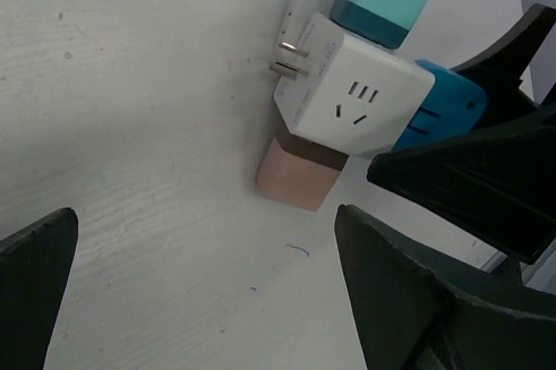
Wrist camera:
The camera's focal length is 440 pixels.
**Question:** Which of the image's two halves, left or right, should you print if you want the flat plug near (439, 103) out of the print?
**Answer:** left

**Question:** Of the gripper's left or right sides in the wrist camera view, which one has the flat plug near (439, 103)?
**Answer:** right

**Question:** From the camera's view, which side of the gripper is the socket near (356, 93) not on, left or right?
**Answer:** left

